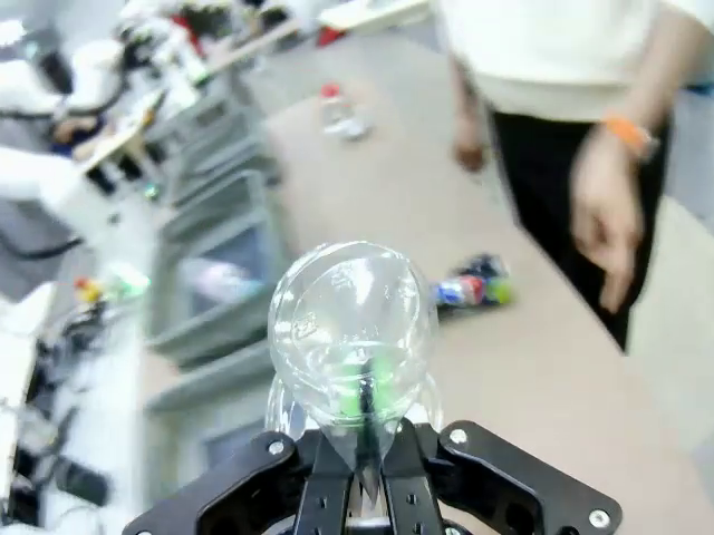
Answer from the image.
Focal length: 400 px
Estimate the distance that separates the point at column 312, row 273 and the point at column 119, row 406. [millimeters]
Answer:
839
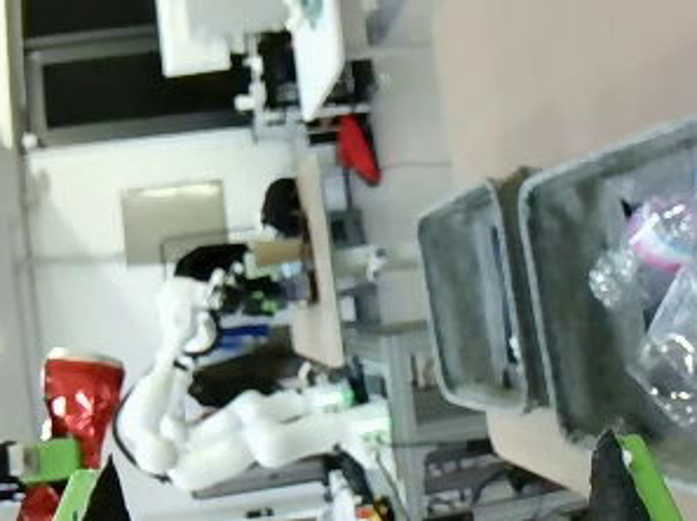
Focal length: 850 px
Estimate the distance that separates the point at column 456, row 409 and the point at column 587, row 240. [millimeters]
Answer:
1766
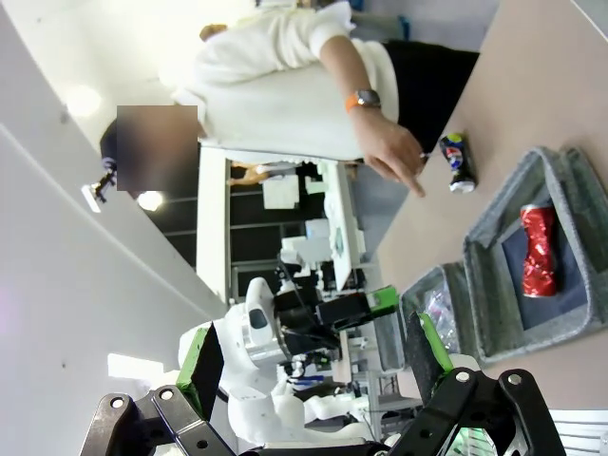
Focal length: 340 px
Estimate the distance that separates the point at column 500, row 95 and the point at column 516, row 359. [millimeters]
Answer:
454
